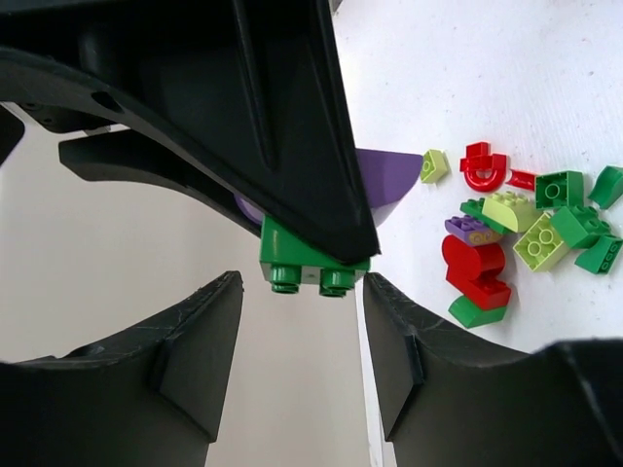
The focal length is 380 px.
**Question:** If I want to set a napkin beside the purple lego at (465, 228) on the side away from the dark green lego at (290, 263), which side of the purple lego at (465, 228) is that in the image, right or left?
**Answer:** right

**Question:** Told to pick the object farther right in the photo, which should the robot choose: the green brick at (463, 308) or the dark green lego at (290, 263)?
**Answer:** the green brick

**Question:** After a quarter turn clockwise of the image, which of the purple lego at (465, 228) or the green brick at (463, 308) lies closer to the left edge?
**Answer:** the green brick

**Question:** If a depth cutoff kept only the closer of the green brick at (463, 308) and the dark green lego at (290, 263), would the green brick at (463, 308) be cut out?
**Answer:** yes

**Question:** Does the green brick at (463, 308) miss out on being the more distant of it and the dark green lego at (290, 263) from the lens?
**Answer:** no

